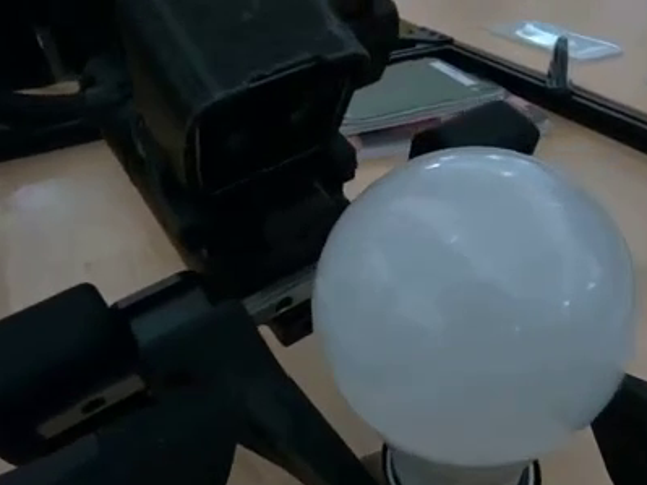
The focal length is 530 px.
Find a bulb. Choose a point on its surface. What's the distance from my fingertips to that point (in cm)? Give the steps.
Where the fingertips would meet: pixel (416, 381), depth ~ 10.9 cm
Bulb: pixel (474, 289), depth ~ 8.0 cm
Forward = object depth - fingertip depth = 8.0 - 10.9 = -2.9 cm
Right of the fingertips ~ 0.6 cm
Down from the fingertips ~ -1.9 cm
Distance = sqrt(forward**2 + right**2 + down**2) = sqrt((-2.9)**2 + 0.6**2 + (-1.9)**2) = 3.5 cm
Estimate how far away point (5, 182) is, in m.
0.420
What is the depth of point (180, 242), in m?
0.152
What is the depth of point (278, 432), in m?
0.131
